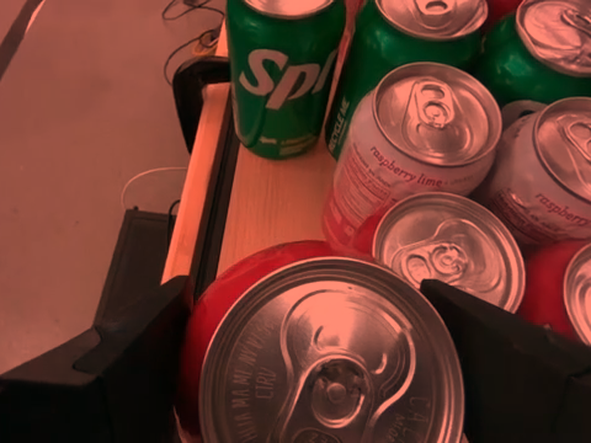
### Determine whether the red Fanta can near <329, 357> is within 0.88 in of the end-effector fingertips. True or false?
false

